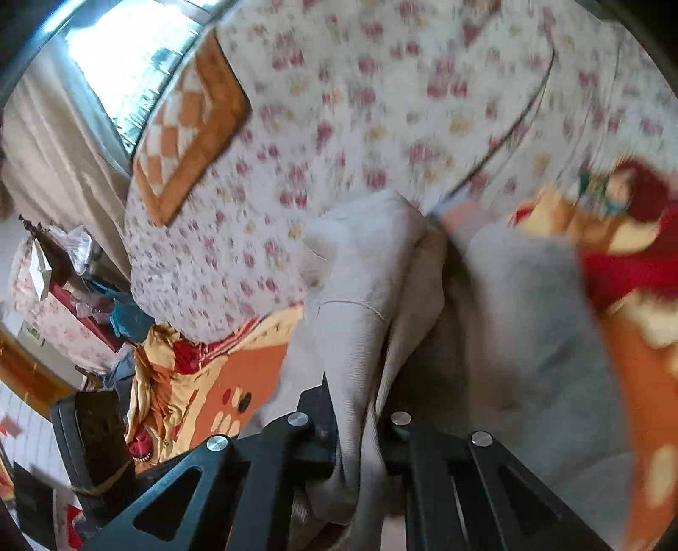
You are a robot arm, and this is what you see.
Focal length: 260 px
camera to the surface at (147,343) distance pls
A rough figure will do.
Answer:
649 millimeters.
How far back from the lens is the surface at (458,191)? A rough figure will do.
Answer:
249 millimeters.
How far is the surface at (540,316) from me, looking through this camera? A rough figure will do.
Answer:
114 millimeters.
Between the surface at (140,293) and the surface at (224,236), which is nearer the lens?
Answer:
The surface at (224,236).
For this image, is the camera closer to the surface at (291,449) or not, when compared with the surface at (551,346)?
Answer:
Yes.
